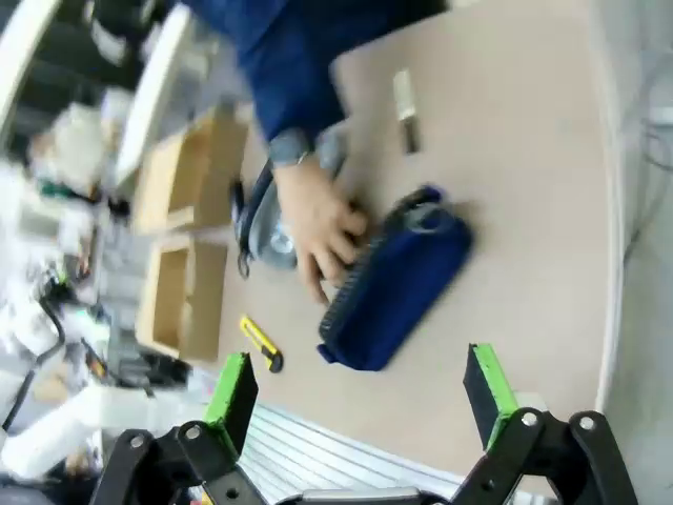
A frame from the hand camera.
I'd like the distance from the camera to the point at x=17, y=167. Tell me briefly. -> It's roughly 404.7 cm from the lens.
I'd like the distance from the camera to the point at x=226, y=141. Tell me briefly. -> The point at x=226, y=141 sits about 78.4 cm away.
How far is the point at x=321, y=202 from me, looking through this camera? Tell me briefly. -> The camera is 44.6 cm from the point at x=321, y=202.
How far away does the point at x=102, y=331 sit from the point where this was shot? Tell me briefly. -> 211.1 cm from the camera.
Range to the point at x=506, y=462? Tell me briefly. -> Depth: 7.7 cm.
Now determine: the point at x=610, y=179 or the point at x=257, y=22, which is farther from the camera? Tell me briefly. -> Looks like the point at x=257, y=22.
How far from the point at x=321, y=202 is the point at x=17, y=167? Tell me briefly. -> 599.1 cm
Could you tell me how far apart the point at x=610, y=179 and the point at x=102, y=331 really are? Tell me briefly. -> It comes to 258.6 cm.
